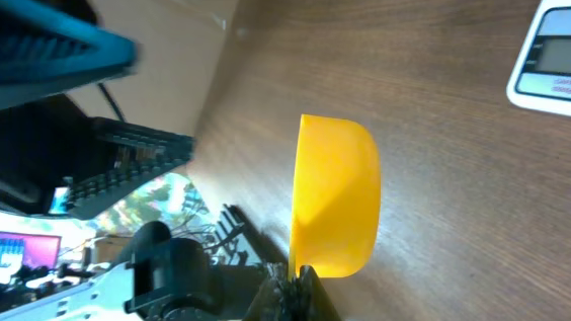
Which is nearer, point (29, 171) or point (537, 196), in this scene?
point (29, 171)

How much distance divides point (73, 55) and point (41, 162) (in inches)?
3.93

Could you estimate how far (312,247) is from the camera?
0.100 m

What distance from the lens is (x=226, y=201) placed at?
619 millimetres

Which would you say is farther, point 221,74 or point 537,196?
point 221,74

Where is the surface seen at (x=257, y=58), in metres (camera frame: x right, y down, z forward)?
(-0.053, -0.199, 0.640)

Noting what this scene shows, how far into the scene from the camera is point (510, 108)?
23.4cm

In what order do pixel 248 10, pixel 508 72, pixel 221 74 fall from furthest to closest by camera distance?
pixel 221 74 > pixel 248 10 > pixel 508 72

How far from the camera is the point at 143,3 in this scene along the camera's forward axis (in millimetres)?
735

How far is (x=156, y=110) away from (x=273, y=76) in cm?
39.5

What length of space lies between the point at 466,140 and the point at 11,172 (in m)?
0.297

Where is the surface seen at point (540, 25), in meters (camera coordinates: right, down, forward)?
(0.169, -0.089, 0.210)

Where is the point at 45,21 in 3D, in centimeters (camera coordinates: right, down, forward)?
(-9.2, -5.3, 12.8)

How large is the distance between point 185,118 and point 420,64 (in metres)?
0.670

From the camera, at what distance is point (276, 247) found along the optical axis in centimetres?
44.9

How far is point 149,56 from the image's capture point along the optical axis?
775 mm

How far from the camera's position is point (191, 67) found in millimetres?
822

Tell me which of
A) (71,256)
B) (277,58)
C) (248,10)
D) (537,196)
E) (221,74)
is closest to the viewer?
(537,196)

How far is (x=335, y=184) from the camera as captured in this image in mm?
103

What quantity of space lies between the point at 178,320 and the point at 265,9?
57.1cm

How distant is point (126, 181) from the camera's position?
193 mm

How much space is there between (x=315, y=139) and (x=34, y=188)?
17.0cm

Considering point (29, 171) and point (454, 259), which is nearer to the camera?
point (29, 171)
